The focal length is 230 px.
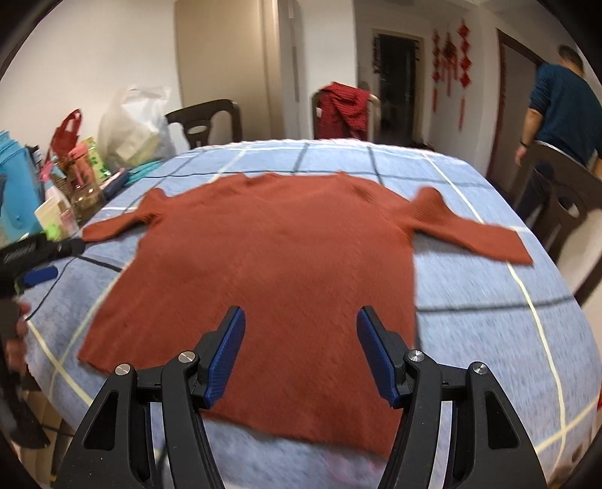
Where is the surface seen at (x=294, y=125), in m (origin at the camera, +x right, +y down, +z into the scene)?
(-0.031, -0.799, 1.297)

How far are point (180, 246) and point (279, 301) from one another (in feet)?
0.48

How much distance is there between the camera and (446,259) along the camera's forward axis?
0.718 ft

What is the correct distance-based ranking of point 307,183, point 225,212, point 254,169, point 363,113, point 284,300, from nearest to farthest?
point 284,300 → point 225,212 → point 307,183 → point 254,169 → point 363,113

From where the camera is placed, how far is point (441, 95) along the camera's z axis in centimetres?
209.5

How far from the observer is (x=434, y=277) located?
0.659 ft

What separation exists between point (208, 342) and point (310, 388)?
0.08m

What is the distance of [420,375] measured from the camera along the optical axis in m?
0.06

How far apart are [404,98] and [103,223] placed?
13.476ft

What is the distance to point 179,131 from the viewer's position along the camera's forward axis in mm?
819

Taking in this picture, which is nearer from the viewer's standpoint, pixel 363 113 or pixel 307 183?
pixel 307 183

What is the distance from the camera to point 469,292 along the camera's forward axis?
7.11 inches

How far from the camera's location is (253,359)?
0.478 ft

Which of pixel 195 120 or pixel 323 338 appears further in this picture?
pixel 195 120

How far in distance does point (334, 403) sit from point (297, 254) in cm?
14.5

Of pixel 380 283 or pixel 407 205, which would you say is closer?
pixel 380 283

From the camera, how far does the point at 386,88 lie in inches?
111.66

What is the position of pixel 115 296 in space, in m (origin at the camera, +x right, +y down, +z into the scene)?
(-0.198, 0.048, 0.189)

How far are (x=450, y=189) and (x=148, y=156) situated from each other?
37.81 inches

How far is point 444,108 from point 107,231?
336.4 cm

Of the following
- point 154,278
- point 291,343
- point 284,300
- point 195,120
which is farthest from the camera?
point 195,120

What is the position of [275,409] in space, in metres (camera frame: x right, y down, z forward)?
(-0.015, 0.097, 0.119)

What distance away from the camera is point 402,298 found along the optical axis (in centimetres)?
18.0
